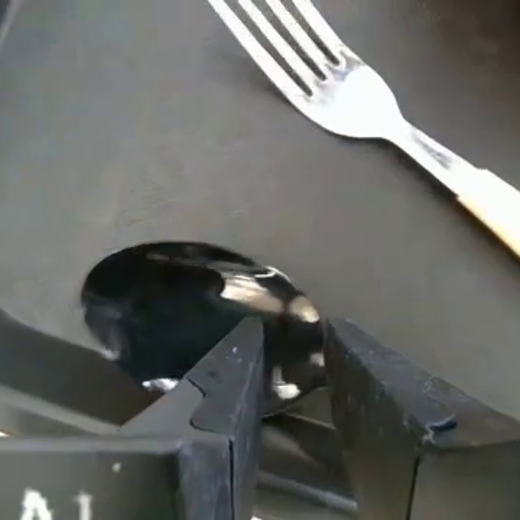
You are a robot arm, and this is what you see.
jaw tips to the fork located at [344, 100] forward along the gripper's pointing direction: 5.3 centimeters
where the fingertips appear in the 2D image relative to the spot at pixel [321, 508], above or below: above
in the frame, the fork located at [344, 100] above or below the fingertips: above
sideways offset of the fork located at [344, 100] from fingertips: 1.7 centimeters to the right
